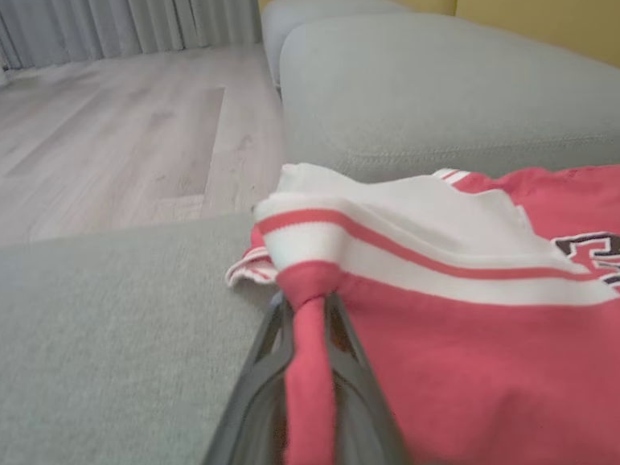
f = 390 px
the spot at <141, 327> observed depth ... 0.189 m
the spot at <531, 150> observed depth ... 0.462 m
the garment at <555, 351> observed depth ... 0.122 m
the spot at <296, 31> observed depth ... 1.260 m
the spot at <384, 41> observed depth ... 0.855 m
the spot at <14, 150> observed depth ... 1.534 m
